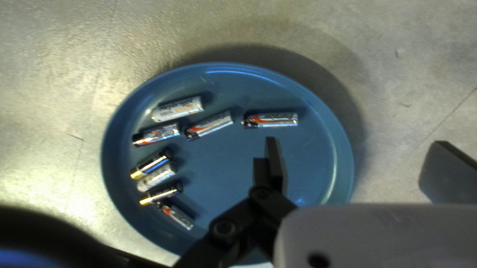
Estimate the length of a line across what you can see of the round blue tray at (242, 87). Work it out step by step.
Real size ≈ 23.6 cm
Edge pixels: (105, 184), (332, 113)
Size in pixels = √((332 - 105)² + (184 - 113)²) = 238 px
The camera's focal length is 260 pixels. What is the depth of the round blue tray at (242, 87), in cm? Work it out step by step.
Distance from the camera = focal length × real size / size in pixels = 260 × 23.6 / 238 = 25.8 cm
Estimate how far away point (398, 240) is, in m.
0.07
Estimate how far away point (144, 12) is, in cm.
21.3
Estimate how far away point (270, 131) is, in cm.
25.6
